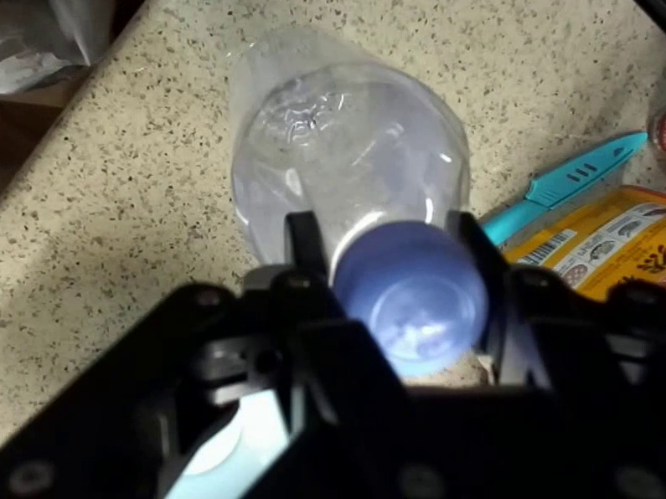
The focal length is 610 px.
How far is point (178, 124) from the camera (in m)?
0.40
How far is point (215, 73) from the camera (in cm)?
39.8
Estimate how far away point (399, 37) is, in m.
0.42
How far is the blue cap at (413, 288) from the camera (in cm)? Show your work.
True size ≈ 3.5 cm
Endpoints: (366, 233), (467, 352)
Apparent size = √((467 - 366)² + (352 - 233)²) = 156 px
Depth = focal length × true size / apparent size = 610 × 3.5 / 156 = 13.7 cm
